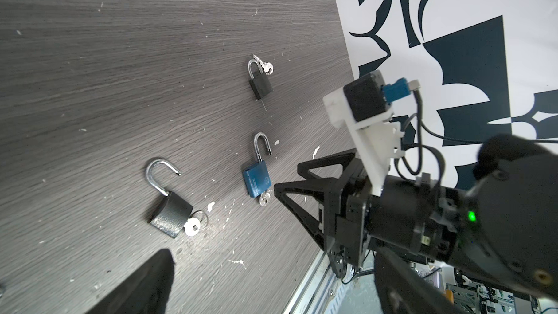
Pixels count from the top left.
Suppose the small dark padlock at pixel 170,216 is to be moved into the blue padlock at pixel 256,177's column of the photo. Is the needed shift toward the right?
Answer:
Yes
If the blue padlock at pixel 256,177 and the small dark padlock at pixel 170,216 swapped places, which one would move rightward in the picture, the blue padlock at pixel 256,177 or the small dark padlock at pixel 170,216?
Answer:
The small dark padlock
